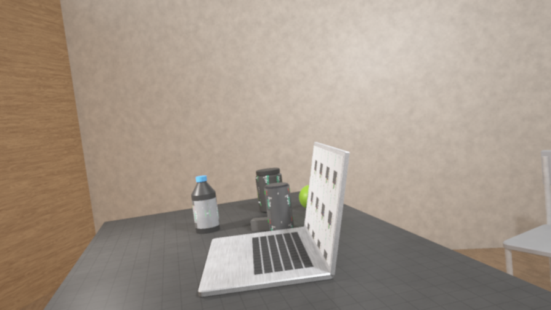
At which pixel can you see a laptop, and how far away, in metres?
(286, 246), 0.994 metres

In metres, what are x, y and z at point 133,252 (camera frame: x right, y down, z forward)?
(-0.358, 0.245, 1.139)

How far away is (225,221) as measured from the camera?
1368 mm

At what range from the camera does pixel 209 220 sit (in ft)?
4.08

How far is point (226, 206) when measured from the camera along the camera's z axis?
1616mm

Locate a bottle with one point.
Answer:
(205, 207)

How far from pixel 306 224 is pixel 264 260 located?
0.23 m

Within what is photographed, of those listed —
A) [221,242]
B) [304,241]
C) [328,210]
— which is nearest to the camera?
[328,210]

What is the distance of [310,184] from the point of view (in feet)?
3.65

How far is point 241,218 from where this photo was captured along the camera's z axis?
4.572 ft

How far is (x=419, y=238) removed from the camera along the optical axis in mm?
975

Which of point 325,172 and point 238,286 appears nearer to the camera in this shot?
point 238,286

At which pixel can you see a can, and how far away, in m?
(278, 206), 1.147 m

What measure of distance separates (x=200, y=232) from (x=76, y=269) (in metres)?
0.33

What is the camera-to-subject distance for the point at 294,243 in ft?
3.32

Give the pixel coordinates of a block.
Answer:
(259, 224)

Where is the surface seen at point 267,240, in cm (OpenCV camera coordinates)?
(-1.8, 20.0, 105.7)

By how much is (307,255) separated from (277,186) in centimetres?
27.4

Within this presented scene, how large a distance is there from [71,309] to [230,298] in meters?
0.29

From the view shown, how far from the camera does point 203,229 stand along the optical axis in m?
1.25

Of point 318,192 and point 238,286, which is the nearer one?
point 238,286
